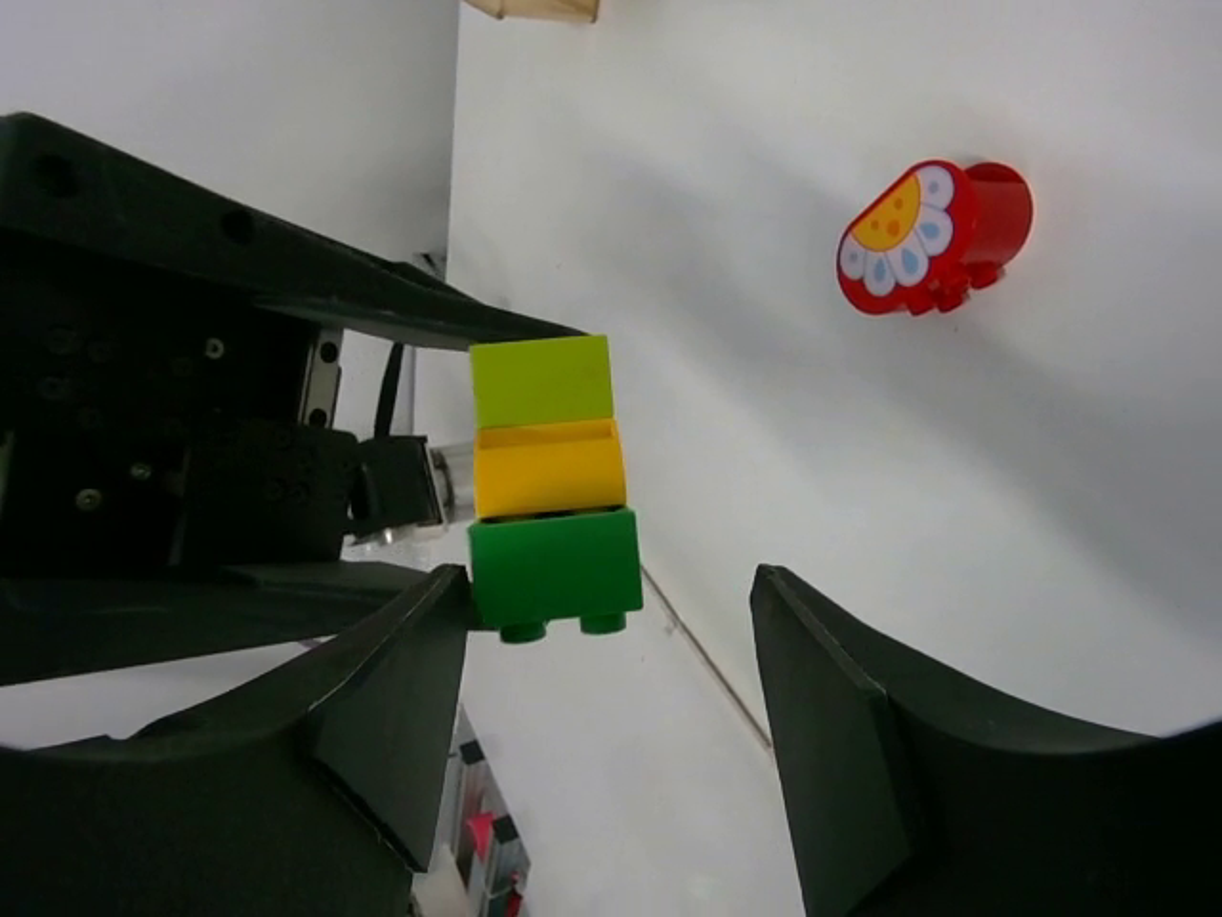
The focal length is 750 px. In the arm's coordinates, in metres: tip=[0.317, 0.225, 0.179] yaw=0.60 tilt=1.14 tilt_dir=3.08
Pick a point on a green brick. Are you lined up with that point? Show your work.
Green brick: pixel (554, 568)
Spot straight below the gripper: (617, 575)
Error right in the picture ≈ -0.005 m
Error up in the picture ≈ 0.001 m
Picture right, in the arm's axes = (cos(yaw), sin(yaw)) = (cos(0.60), sin(0.60)) = (0.825, 0.565)
Picture up, in the arm's axes = (-sin(yaw), cos(yaw)) = (-0.565, 0.825)
Move = error right · picture right + error up · picture up = -0.005 · (0.825, 0.565) + 0.001 · (-0.565, 0.825) = (-0.005, -0.002) m
Target = tip + move = (0.317, 0.225) + (-0.005, -0.002) = (0.312, 0.223) m
Distance to move = √((-0.005)² + (-0.002)²) = 0.005 m
Lined up (within 0.02 m)? 0.005 < 0.02, so yes
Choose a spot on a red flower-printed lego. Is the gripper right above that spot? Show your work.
Red flower-printed lego: pixel (932, 234)
Spot straight below the gripper: (617, 575)
Error right in the picture ≈ -0.053 m, after correcting for the viewing angle (in raw pixels, the point is right of the landing spot)
Error up in the picture ≈ 0.069 m
Picture right, in the arm's axes = (cos(yaw), sin(yaw)) = (cos(0.60), sin(0.60)) = (0.825, 0.565)
Picture up, in the arm's axes = (-sin(yaw), cos(yaw)) = (-0.565, 0.825)
Move = error right · picture right + error up · picture up = -0.053 · (0.825, 0.565) + 0.069 · (-0.565, 0.825) = (-0.083, 0.027) m
Target = tip + move = (0.317, 0.225) + (-0.083, 0.027) = (0.234, 0.252) m
Distance to move = √((-0.083)² + 0.027²) = 0.087 m
Lined up (within 0.02 m)? 0.087 ≥ 0.02, so no
